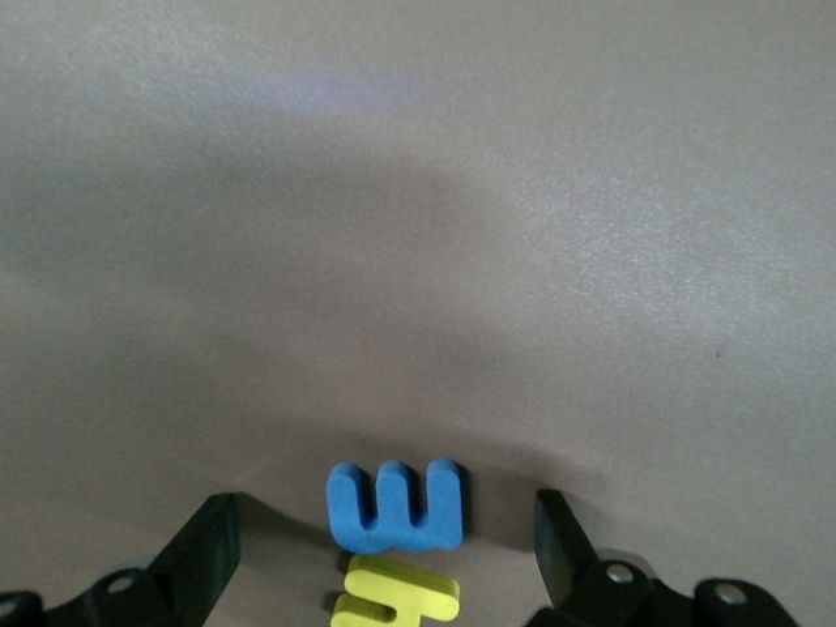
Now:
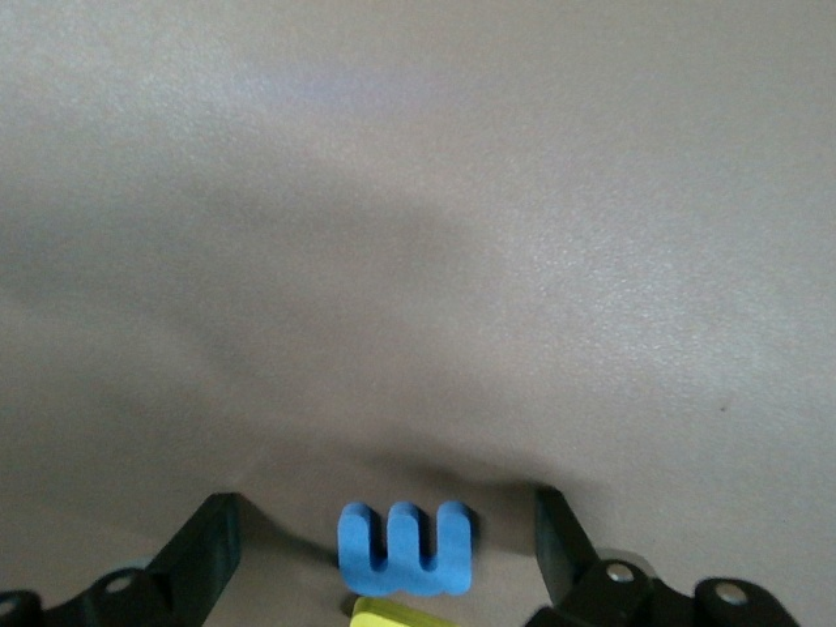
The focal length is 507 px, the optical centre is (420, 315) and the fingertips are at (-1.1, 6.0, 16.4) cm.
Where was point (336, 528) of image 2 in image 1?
[326, 493]
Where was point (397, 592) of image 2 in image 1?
[389, 548]
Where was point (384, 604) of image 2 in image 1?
[377, 561]
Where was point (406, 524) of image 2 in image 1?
[395, 483]
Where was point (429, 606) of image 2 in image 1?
[422, 562]
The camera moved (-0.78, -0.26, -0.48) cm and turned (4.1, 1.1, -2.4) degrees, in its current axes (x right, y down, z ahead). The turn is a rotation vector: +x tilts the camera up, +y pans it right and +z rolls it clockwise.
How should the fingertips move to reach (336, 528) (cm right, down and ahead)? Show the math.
Same point in image 1: (326, 493)
Lens distortion: small
Without the rotation = (326, 493) rotated by (-4.1, -1.1, 2.4) degrees = (305, 531)
Parallax in x = 305 - 336 = -31 px
Pixels from centre = 305 - 420 = -115 px
Depth = (focal length * move right - pixels from centre * move ahead) / parallax = (507 * (-0.78) - (-115) * (-0.48)) / (-31) = (-395.46 - 55.2) / (-31) = -450.66 / (-31) = 14.5 cm
Right of the camera = (x - centre x) * depth / focal length = (336 - 420) * 14.5 / 507 = -2.4 cm
Down from the camera = (y - centre y) * depth / focal length = (528 - 315) * 14.5 / 507 = 6.1 cm
Offset = (right, down, depth) - fingertips = (-2.4, 6.1, 14.5) - (-1.1, 6.0, 16.4) = (-1.3, 0.1, -1.9) cm
Is that point where the fingertips would close? yes
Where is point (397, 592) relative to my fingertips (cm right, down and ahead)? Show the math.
Same point in image 1: (389, 548)
Lens distortion: small
Without the rotation = (389, 548) rotated by (-4.1, -1.1, 2.4) degrees = (367, 592)
Parallax in x = 367 - 397 = -30 px
Pixels from centre = 367 - 420 = -53 px
Depth = (focal length * move right - pixels from centre * move ahead) / parallax = (507 * (-0.78) - (-53) * (-0.48)) / (-30) = (-395.46 - 25.44) / (-30) = -420.9 / (-30) = 14.0 cm
Right of the camera = (x - centre x) * depth / focal length = (397 - 420) * 14.0 / 507 = -0.6 cm
Down from the camera = (y - centre y) * depth / focal length = (592 - 315) * 14.0 / 507 = 7.6 cm
Offset = (right, down, depth) - fingertips = (-0.6, 7.6, 14.0) - (-1.1, 6.0, 16.4) = (0.5, 1.6, -2.4) cm
Is that point where the fingertips would close? maybe
